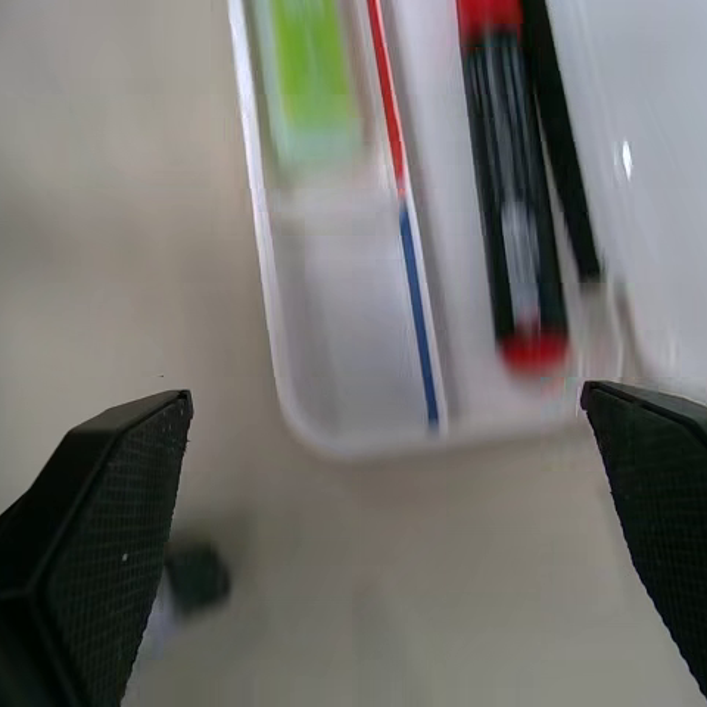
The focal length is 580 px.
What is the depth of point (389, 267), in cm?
16.9
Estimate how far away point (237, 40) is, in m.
0.17
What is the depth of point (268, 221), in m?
0.17
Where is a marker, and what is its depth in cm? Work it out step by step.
Pixel: (526, 295)
Endpoints: (478, 190), (545, 182)
Span in pixels = √((545 - 478)² + (190 - 182)²) = 67 px
Real span ≈ 1.8 cm
Distance from the camera = focal length × real span / span in pixels = 580 × 1.8 / 67 = 15.6 cm
